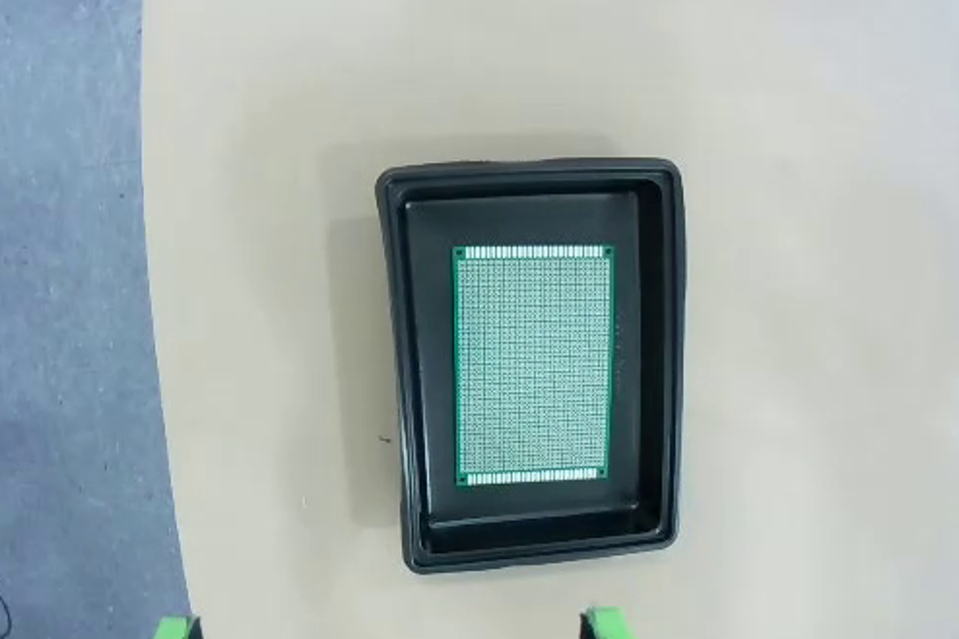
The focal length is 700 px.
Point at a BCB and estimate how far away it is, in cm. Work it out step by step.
Location: (532, 368)
Opposite edges: (532, 244), (536, 479)
Size in the image = √((536 - 532)² + (479 - 244)²) = 235 px
Actual size ≈ 11.8 cm
Depth = focal length · actual size / size in the image = 700 · 11.8 / 235 = 35.1 cm
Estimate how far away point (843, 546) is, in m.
0.372
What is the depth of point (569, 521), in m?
0.354
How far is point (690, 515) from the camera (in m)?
0.363
